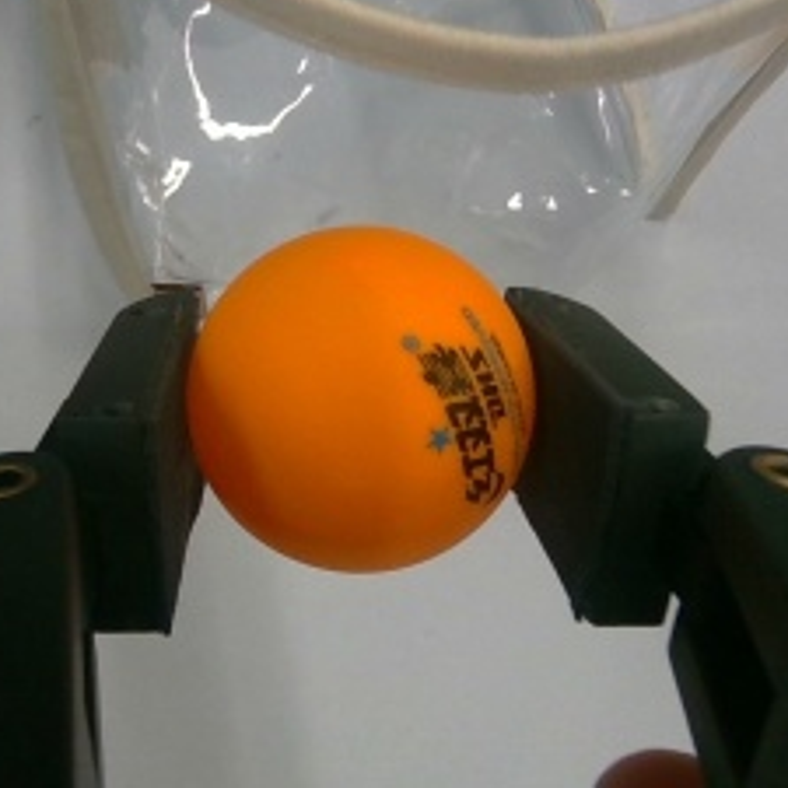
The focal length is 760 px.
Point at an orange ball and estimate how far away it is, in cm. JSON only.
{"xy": [362, 397], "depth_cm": 8.4}
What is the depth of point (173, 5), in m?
0.352
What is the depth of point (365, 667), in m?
0.284
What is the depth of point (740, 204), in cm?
32.2
